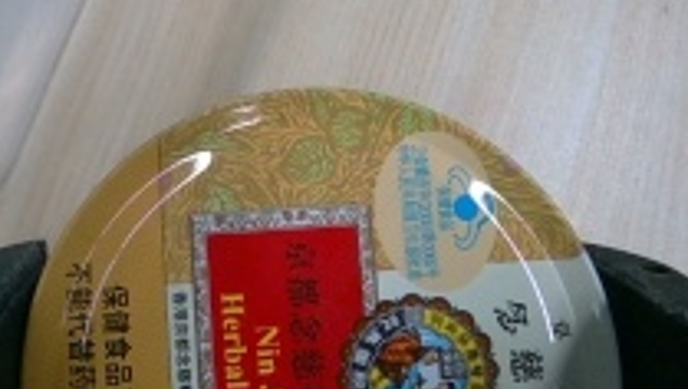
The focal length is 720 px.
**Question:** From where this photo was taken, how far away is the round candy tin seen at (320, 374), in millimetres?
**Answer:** Roughly 78mm

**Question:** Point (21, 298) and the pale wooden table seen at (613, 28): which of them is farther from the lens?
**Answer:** The pale wooden table seen at (613, 28)

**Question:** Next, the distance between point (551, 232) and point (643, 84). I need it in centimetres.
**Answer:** Roughly 11.6cm

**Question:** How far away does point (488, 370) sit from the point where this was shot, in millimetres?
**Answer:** Roughly 81mm

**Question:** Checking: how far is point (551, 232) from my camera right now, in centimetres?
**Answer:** Roughly 8.5cm

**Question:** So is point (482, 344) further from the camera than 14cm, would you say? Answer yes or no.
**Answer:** No

